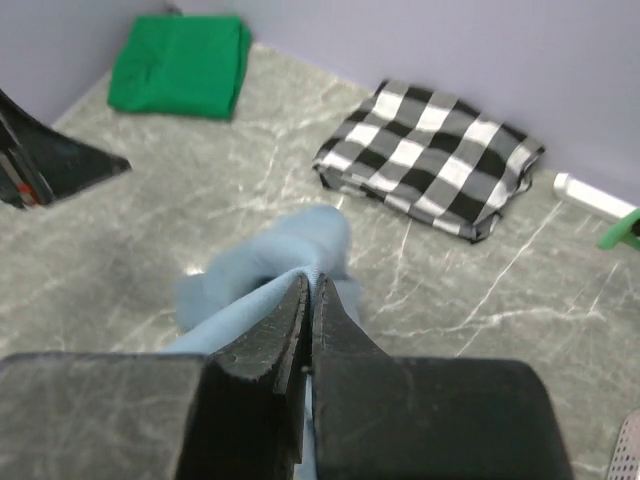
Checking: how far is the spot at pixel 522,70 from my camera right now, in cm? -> About 52.2 centimeters.
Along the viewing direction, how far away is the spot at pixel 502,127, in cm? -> About 58.5 centimeters.
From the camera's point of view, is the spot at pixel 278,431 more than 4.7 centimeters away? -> Yes.
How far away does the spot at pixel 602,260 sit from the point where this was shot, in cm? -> About 56.1 centimeters.
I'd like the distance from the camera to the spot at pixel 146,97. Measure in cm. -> About 63.4 centimeters.
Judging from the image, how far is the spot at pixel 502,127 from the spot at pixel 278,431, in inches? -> About 24.4 inches.
